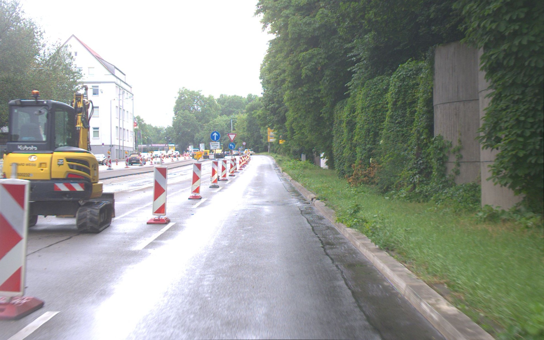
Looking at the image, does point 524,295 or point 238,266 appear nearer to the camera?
point 524,295

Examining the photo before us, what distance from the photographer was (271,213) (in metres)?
24.9

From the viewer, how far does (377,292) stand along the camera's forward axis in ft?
35.6

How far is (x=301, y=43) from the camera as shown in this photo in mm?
54086

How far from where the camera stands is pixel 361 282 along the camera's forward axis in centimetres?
1160

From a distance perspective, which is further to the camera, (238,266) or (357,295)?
(238,266)

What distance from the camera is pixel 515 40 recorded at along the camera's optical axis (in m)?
16.7

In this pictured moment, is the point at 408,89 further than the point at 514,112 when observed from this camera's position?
Yes

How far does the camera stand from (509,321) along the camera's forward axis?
23.7 ft

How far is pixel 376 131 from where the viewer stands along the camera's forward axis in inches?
1447

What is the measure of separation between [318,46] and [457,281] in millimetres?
41510

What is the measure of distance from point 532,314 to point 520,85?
10479mm

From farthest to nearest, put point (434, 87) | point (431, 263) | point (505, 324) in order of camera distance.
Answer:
point (434, 87) > point (431, 263) > point (505, 324)

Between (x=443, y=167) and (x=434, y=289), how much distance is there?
15297 mm

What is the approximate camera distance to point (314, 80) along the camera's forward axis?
5264cm

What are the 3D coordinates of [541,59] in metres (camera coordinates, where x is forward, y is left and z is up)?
(15.99, -4.47, 1.74)

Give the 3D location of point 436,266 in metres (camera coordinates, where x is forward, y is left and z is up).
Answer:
(11.52, -1.97, -1.17)

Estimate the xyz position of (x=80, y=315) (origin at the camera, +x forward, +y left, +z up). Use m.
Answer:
(9.02, 1.76, -1.38)

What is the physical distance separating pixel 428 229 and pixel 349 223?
473cm

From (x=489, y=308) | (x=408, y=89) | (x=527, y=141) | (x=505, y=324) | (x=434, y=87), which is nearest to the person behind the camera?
(x=505, y=324)

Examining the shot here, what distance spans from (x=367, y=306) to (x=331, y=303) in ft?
1.47

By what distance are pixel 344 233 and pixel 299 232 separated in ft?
2.92

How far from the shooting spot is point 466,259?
10981 millimetres
